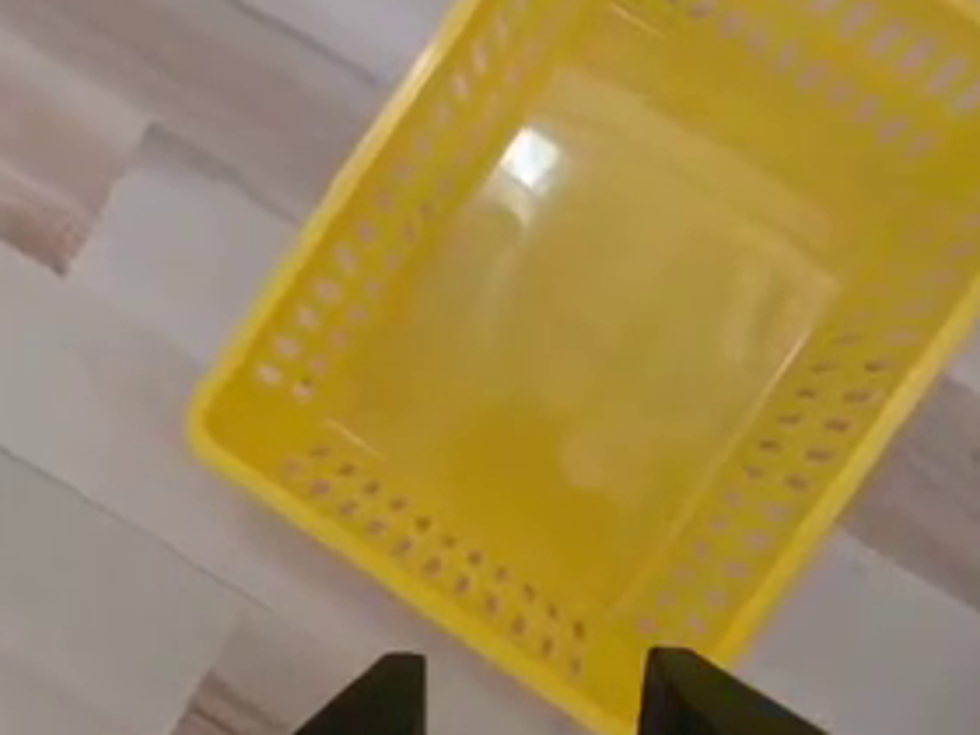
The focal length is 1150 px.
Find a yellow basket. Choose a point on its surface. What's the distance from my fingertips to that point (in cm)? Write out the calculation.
Where the fingertips would meet: at (539, 708), depth ~ 10.9 cm
Yellow basket: at (708, 173), depth ~ 27.1 cm
Forward = object depth - fingertip depth = 27.1 - 10.9 = 16.2 cm
Right of the fingertips ~ 5.6 cm
Down from the fingertips ~ -9.9 cm
Distance = sqrt(forward**2 + right**2 + down**2) = sqrt(16.2**2 + 5.6**2 + (-9.9)**2) = 19.8 cm
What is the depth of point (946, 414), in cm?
27.0
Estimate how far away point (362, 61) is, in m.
0.28
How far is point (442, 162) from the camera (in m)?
0.25
